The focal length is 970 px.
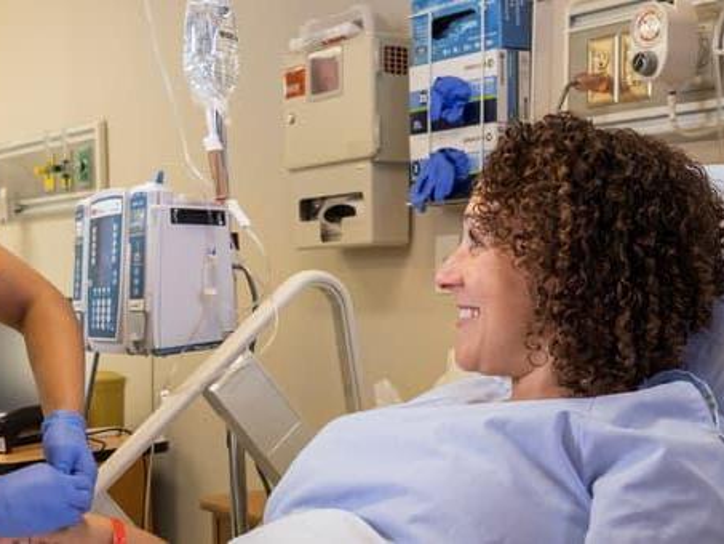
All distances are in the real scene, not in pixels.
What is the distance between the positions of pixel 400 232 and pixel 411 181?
158 mm

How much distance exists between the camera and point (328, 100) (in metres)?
2.13

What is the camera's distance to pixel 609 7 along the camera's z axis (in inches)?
69.1

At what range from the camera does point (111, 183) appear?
3.08 meters

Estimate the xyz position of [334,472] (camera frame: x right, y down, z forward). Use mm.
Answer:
(-33, 239, 1158)

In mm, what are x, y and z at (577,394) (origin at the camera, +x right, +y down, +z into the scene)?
(261, 149, 1208)

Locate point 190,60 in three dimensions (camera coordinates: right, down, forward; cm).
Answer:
(-31, -39, 175)

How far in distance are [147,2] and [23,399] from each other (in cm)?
122

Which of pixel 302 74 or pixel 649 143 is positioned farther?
pixel 302 74

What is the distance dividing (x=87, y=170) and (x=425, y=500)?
2.37 metres

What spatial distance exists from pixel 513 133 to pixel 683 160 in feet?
0.68

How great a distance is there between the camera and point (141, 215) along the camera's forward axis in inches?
62.9

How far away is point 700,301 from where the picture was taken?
1.18 meters

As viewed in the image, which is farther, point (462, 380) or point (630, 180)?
point (462, 380)

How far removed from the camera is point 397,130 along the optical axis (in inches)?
82.9

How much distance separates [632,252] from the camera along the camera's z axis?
1165 millimetres

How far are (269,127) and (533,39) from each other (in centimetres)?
87

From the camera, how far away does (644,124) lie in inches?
68.5

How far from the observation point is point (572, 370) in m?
1.19

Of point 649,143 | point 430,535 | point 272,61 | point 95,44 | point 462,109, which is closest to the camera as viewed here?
point 430,535

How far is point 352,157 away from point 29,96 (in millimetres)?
1895

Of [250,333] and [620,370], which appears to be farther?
[250,333]

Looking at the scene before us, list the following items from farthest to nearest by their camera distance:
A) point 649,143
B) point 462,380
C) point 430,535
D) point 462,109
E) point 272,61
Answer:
point 272,61 > point 462,109 > point 462,380 > point 649,143 > point 430,535
